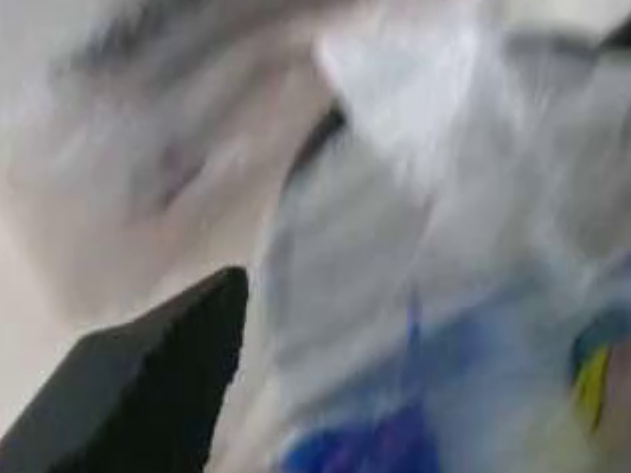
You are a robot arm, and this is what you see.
Give the 3D distance separating the point at (x=141, y=101) and the point at (x=185, y=21).
A: 0.028 meters
B: 0.075 meters
C: 0.046 meters
Answer:
C: 0.046 meters
Of the point at (x=13, y=309) and the point at (x=59, y=153), which lies nearer to the camera?
A: the point at (x=13, y=309)
B: the point at (x=59, y=153)
Answer:
B: the point at (x=59, y=153)
Could you estimate how far the point at (x=141, y=101) is from the camera?
A: 1.848 meters
B: 1.129 meters
C: 0.421 meters
D: 0.690 meters
Answer:
C: 0.421 meters
Say the depth of the point at (x=59, y=301).
A: 0.254 meters
B: 0.429 meters
Answer:
B: 0.429 meters
need distance the point at (x=41, y=209) to the point at (x=13, y=309)
A: 0.107 meters
B: 0.200 meters
C: 0.058 meters
D: 0.031 meters
Answer:
A: 0.107 meters
What's the z-distance of the point at (x=125, y=1) from the camera?
A: 0.183 meters
B: 0.401 meters
C: 0.879 meters
D: 0.084 meters
Answer:
B: 0.401 meters
How far is the point at (x=59, y=153) from the point at (x=59, y=301)?
A: 0.116 meters
B: 0.046 meters
C: 0.073 meters
Answer:
C: 0.073 meters
